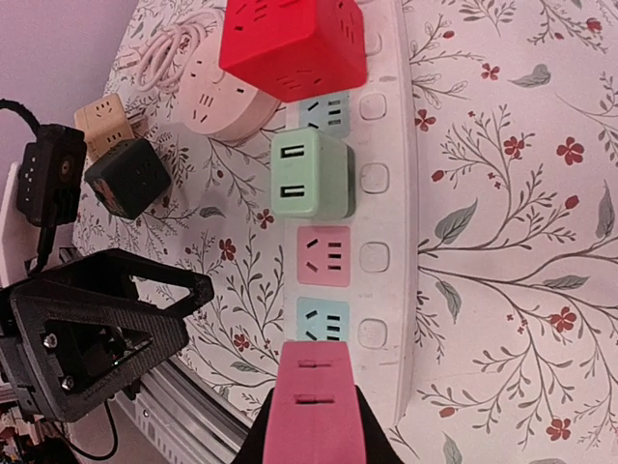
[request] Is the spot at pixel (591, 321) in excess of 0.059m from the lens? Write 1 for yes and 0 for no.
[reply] 1
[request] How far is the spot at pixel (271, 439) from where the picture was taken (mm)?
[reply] 64mm.
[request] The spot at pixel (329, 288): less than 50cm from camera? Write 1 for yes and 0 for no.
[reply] 1
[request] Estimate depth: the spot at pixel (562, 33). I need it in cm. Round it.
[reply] 14cm.
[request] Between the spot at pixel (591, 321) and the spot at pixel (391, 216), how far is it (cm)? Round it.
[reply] 14cm.
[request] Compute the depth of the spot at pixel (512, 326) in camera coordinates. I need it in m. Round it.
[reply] 0.16m.
